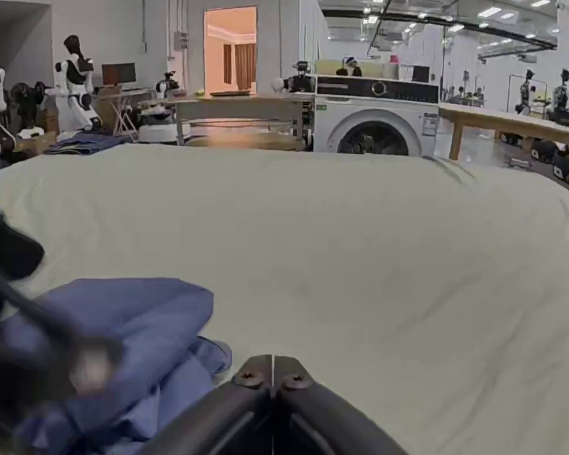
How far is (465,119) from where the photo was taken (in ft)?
4.206

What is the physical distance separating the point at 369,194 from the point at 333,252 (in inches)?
10.87

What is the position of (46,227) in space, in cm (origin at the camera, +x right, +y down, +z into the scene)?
(-43.1, 0.4, 49.5)

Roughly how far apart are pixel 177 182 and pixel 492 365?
70.2 cm

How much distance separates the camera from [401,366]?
27.7 centimetres

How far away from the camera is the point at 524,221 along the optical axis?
579 mm

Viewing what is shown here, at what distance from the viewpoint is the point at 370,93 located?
4.297ft

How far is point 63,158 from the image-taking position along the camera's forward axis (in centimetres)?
96.2

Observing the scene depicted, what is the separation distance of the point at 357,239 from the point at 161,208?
1.199 feet

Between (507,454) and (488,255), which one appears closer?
(507,454)

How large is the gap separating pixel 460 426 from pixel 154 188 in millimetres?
702

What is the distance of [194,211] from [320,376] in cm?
40.6

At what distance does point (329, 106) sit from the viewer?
1.342 meters

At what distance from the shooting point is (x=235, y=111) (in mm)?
1628

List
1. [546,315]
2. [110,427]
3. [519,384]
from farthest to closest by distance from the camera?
[546,315] → [519,384] → [110,427]

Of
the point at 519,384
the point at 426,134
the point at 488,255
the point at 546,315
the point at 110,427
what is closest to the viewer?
the point at 110,427

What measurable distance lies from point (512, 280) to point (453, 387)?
23.8 centimetres

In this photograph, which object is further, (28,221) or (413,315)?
(28,221)

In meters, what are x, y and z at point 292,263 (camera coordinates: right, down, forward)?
(0.011, 0.049, 0.438)

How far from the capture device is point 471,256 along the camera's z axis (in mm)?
460

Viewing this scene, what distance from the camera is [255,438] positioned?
0.251ft

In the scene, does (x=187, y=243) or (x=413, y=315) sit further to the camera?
(x=187, y=243)

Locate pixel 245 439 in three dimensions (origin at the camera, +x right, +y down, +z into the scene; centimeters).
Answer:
(-0.9, 5.4, 7.2)
